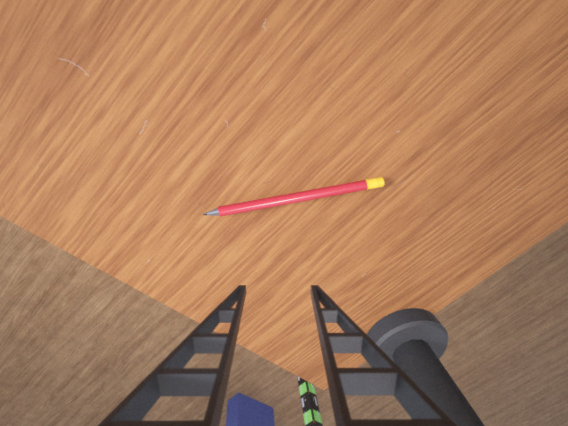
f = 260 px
Input: distance camera point (221,291)
Output: 249 millimeters
Input: what's the real distance the pen at (297,197) to point (75,300)
Output: 1620 millimeters
Input: What's the depth of point (401,27) in this frame?
Output: 172 millimeters
Input: Which one is closer up, the pen at (297,197) or point (75,300)?
Output: The pen at (297,197)
Input: does the camera sit more than 3000 millimeters from point (85,273)
Write 1 for yes and 0 for no.
Output: 0
Input: From where this photo was taken, how far away is point (62,149)?
Output: 179 millimeters
Input: I'd like to know the distance between point (401,27) and point (221,291).
Output: 249 millimeters
Input: How far apart are point (62,149) and point (395,165) in real space, point to point?
Output: 243 millimeters
